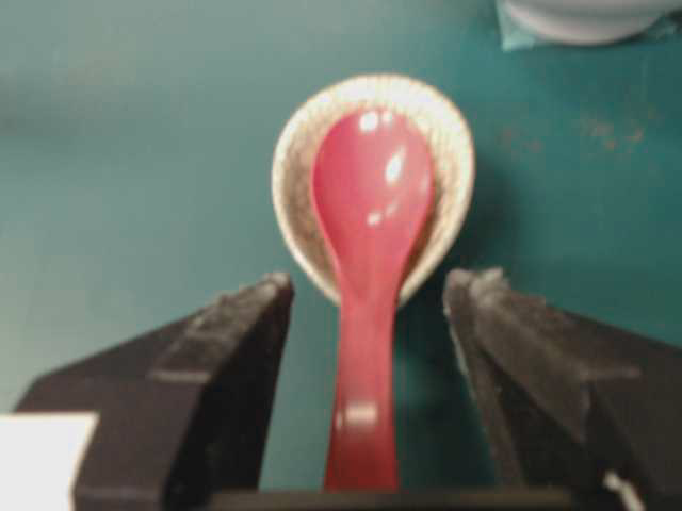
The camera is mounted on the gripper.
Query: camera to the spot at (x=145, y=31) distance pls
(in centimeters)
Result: Approx. 30.9 cm.
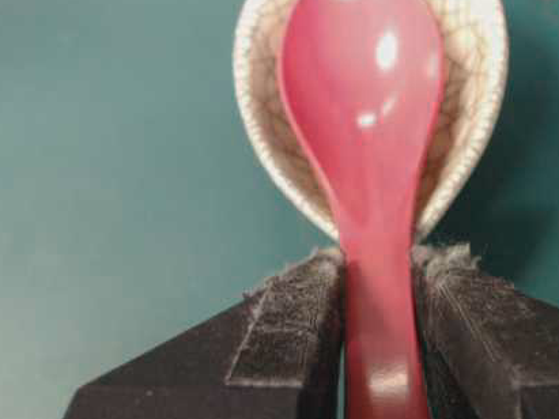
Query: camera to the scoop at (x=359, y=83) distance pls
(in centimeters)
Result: Approx. 19.6 cm.
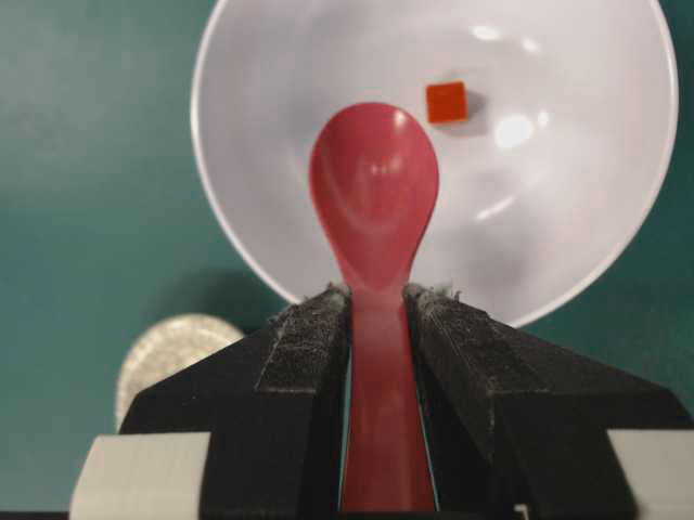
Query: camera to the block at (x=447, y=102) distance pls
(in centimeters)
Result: Approx. 26.5 cm.
